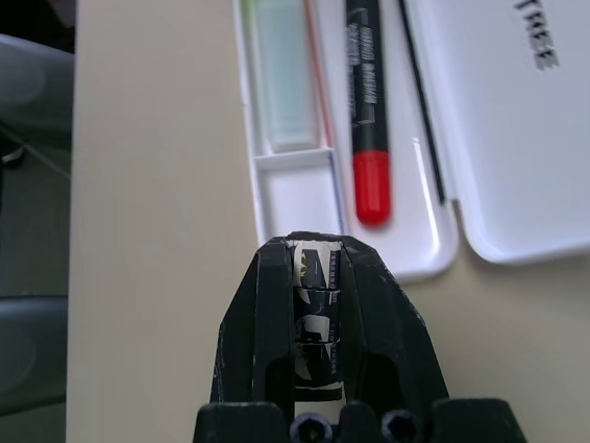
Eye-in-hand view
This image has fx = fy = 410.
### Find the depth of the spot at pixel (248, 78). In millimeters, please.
Roughly 208 millimeters.

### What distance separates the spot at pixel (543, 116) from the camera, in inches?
6.2 inches from the camera.

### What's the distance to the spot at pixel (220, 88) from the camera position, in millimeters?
Close to 211 millimeters.

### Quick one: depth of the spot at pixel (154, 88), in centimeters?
Depth: 21.1 centimeters.

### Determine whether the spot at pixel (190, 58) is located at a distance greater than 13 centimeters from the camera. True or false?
True

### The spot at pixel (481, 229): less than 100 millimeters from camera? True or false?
False

